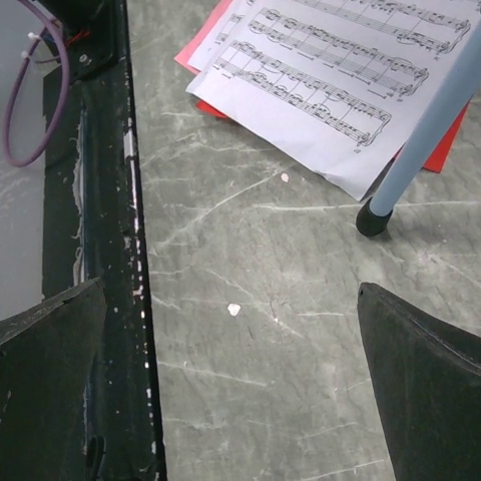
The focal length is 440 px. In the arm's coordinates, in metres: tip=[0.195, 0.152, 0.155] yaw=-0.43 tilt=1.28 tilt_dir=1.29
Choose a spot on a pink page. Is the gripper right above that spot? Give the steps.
Pink page: at (181, 59)
Spot straight below the gripper: (342, 346)
Error right in the picture ~ -0.140 m
Error up in the picture ~ 0.289 m
Picture right, in the arm's axes = (cos(yaw), sin(yaw)) = (cos(-0.43), sin(-0.43)) = (0.909, -0.417)
Picture up, in the arm's axes = (-sin(yaw), cos(yaw)) = (0.417, 0.909)
Move = error right * picture right + error up * picture up = -0.140 * (0.909, -0.417) + 0.289 * (0.417, 0.909) = (-0.007, 0.321) m
New position = tip + move = (0.195, 0.152) + (-0.007, 0.321) = (0.188, 0.473) m
Length of the move = sqrt((-0.007)**2 + 0.321**2) = 0.321 m
Lined up (within 0.02 m)? 0.321 >= 0.02, so no
